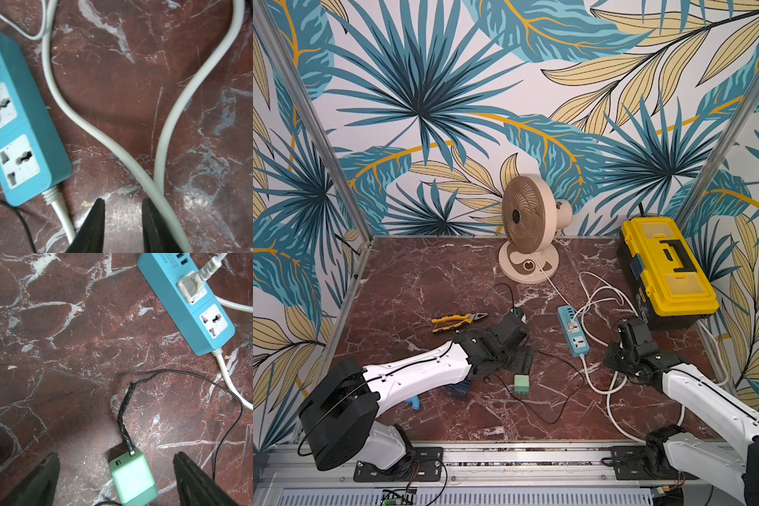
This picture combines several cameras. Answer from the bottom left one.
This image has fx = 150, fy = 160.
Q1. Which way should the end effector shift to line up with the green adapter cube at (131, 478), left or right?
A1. Right.

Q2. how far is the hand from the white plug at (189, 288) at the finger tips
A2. 19.5 cm.

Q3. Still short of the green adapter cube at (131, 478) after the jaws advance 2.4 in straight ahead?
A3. No.

